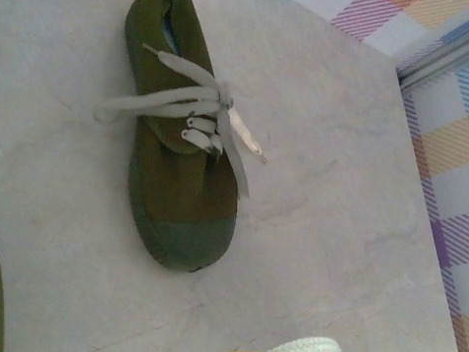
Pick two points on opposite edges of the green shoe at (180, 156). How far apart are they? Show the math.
Real span ≈ 23.0 cm
Endpoints: (128, 13), (218, 257)
Span in pixels = √((218 − 128)² + (257 − 13)²) = 260 px
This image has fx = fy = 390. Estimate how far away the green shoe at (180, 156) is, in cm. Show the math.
Depth = focal length × real span / span in pixels = 390 × 23.0 / 260 = 34.5 cm
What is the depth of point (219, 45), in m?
0.44
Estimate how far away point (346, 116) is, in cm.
57.6
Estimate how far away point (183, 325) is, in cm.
33.0
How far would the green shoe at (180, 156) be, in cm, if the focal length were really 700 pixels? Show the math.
Depth = focal length × real span / span in pixels = 700 × 23.0 / 260 = 61.9 cm
